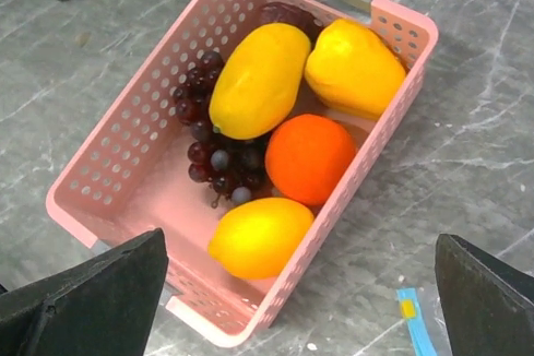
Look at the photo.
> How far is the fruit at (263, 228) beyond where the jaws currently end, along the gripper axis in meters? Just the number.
0.128
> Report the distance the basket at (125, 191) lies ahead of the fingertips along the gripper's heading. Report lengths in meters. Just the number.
0.204
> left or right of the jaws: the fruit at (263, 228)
left
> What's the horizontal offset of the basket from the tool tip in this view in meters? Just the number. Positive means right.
-0.181
